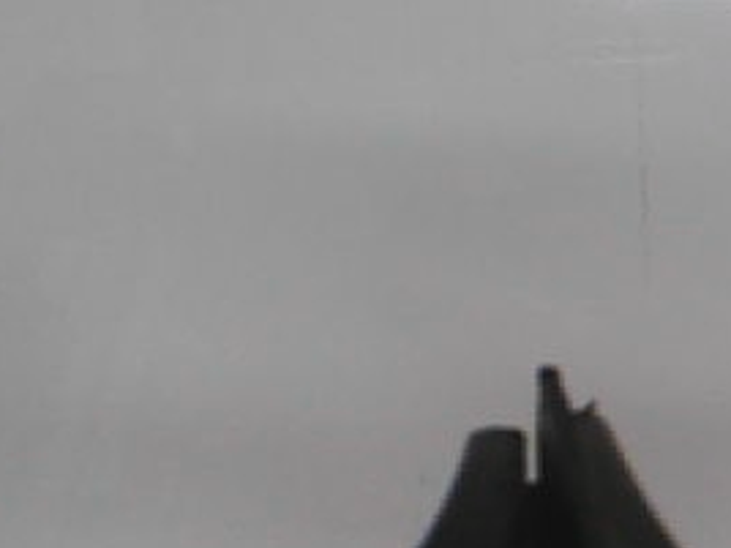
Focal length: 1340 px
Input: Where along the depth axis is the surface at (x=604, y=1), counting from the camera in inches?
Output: 11.7
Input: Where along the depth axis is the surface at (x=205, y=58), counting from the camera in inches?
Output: 12.6
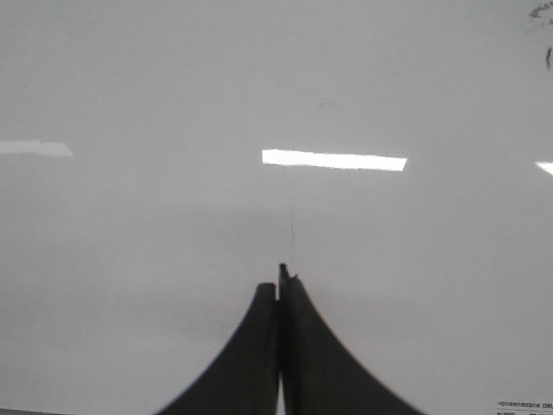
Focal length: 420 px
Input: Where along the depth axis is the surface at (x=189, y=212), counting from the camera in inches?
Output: 12.5
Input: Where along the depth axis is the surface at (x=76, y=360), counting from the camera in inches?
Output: 12.9
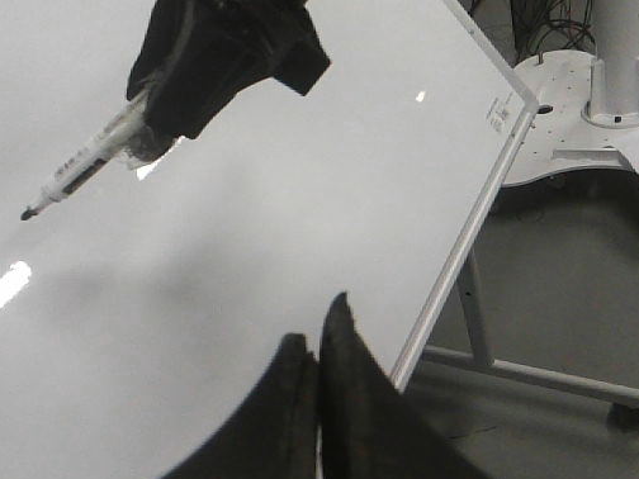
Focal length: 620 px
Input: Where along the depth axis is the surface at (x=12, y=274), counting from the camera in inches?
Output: 14.6
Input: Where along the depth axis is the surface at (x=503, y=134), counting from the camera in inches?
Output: 27.2
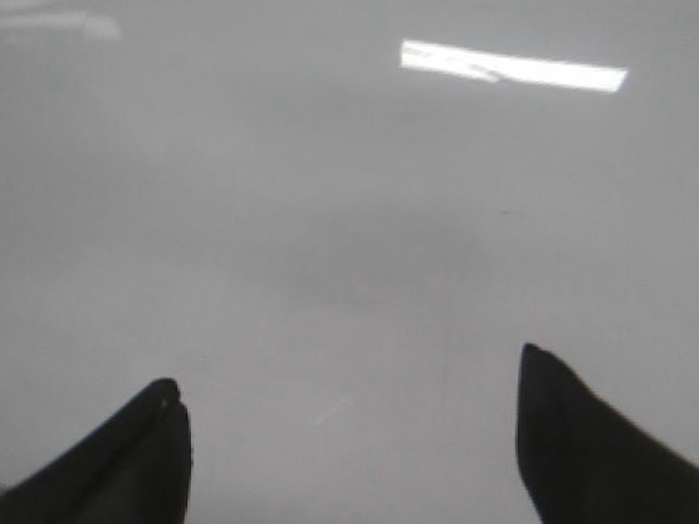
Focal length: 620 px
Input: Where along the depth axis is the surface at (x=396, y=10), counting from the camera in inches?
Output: 11.9
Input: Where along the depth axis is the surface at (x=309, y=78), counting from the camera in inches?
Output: 12.4
